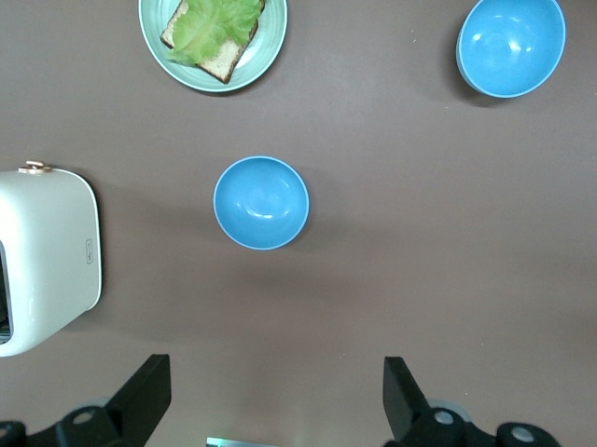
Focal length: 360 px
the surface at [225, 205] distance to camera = 53.2 centimetres
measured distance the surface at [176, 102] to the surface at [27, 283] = 30.7 centimetres
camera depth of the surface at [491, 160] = 54.3 centimetres
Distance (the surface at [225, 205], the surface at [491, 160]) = 40.5 centimetres
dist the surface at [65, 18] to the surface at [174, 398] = 63.0 centimetres
